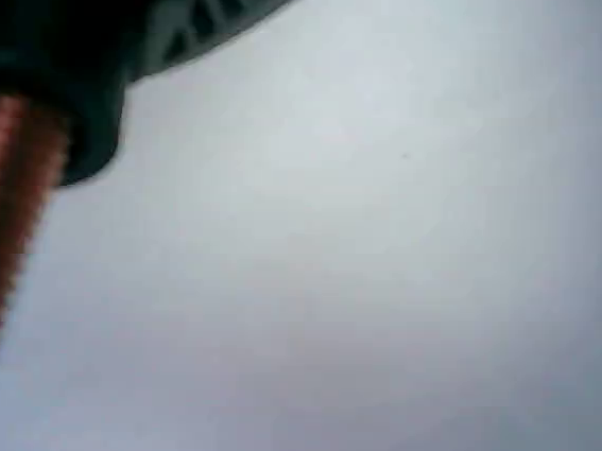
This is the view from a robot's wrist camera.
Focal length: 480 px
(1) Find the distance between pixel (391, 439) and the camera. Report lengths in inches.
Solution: 8.9 in
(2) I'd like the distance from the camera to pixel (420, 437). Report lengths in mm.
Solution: 226 mm
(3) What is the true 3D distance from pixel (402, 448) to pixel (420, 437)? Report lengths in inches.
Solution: 0.4 in
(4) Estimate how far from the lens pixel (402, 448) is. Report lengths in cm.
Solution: 22.3 cm
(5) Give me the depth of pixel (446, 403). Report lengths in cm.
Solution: 23.9 cm
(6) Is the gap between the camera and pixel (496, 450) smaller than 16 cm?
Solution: no
